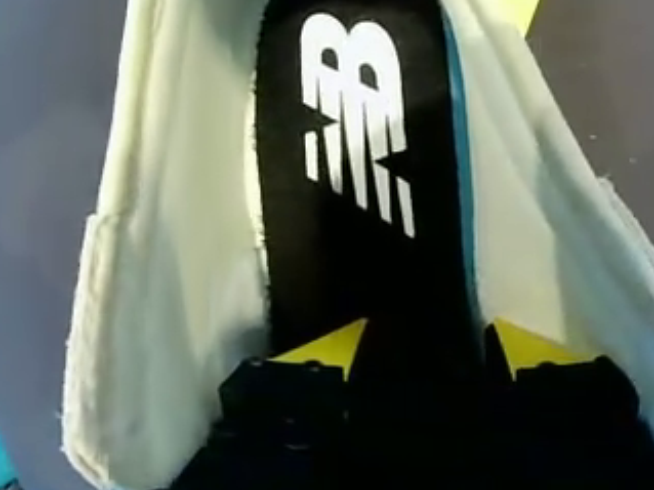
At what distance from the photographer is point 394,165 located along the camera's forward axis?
4.20 inches

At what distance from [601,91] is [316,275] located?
11.6 cm

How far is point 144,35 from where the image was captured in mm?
73

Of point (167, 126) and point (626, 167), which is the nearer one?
point (167, 126)

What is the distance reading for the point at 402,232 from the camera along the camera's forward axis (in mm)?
110

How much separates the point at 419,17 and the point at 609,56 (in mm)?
82

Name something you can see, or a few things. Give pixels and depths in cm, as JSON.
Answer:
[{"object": "insole", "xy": [363, 154], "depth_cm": 10.9}]

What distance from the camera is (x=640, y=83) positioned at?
117mm

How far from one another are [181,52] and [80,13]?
0.16 m

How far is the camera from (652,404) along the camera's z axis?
0.221 feet

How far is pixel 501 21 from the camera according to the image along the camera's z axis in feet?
0.20

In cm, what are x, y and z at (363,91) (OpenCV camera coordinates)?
(0.9, -3.9, 10.5)

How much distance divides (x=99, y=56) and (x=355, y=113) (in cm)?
15.2

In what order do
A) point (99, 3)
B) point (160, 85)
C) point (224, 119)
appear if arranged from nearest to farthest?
point (160, 85) → point (224, 119) → point (99, 3)

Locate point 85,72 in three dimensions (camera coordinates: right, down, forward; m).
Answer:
(-0.127, -0.076, 0.181)

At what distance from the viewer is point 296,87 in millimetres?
112

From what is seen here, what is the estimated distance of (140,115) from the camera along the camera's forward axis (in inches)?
3.03

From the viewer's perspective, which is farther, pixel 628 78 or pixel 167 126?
pixel 628 78
